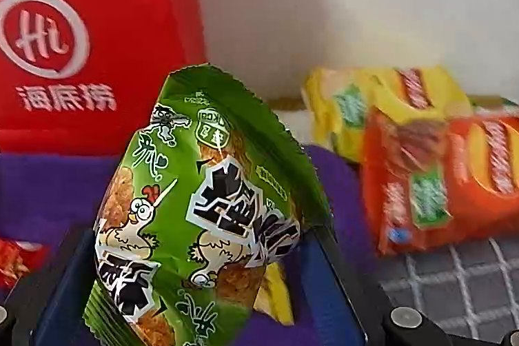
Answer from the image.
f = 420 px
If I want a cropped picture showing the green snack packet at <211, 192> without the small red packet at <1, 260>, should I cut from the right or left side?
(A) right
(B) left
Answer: (B)
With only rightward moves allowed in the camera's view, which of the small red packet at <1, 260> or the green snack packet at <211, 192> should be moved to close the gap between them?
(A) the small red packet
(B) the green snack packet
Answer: (A)
